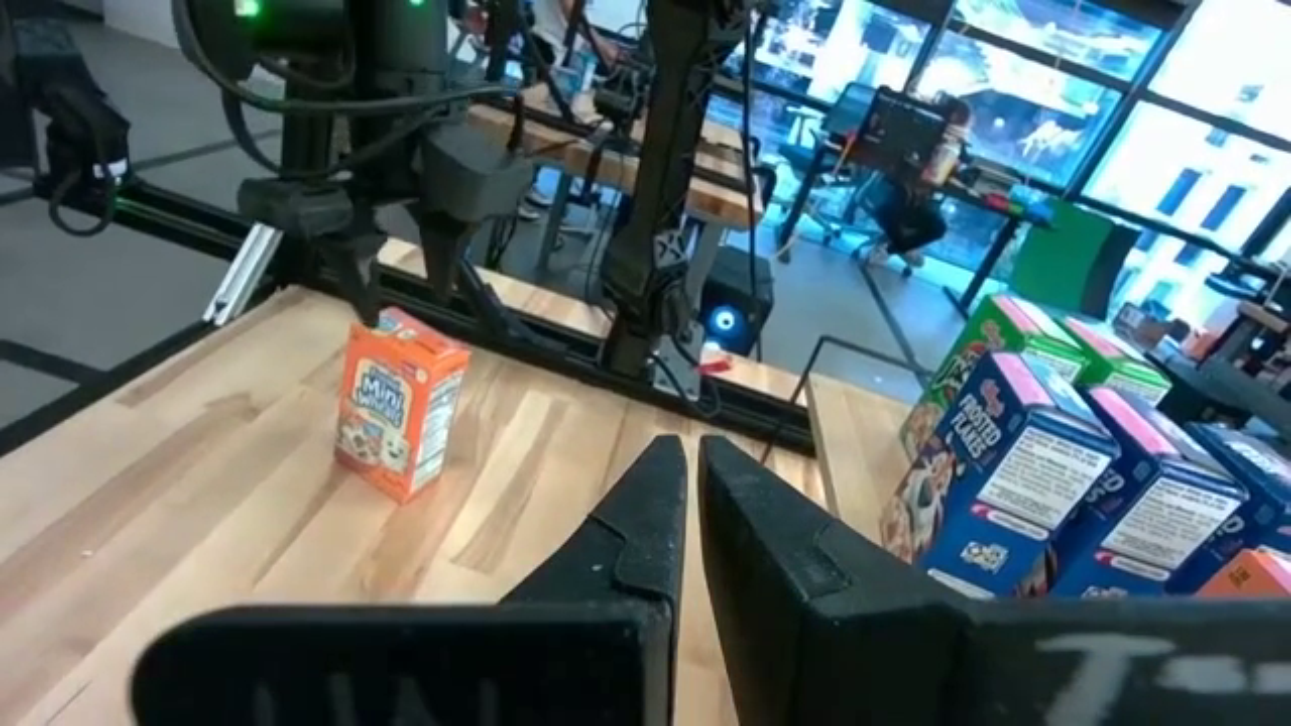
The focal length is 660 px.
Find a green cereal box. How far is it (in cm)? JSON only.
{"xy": [1011, 325], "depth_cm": 40.0}
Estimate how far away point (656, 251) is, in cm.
62.5
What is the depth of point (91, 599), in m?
0.356
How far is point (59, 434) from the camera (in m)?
0.443
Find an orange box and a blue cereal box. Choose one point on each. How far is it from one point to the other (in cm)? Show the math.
Orange box: at (406, 364), depth ≈ 43.9 cm
Blue cereal box: at (1019, 450), depth ≈ 28.1 cm
Offset across the image ≈ 32.3 cm
Depth offset = 43.9 - 28.1 = 15.8 cm
Straight-line distance = √(offset across the image² + depth offset²) = √(32.3² + 15.8²) = 36.0 cm
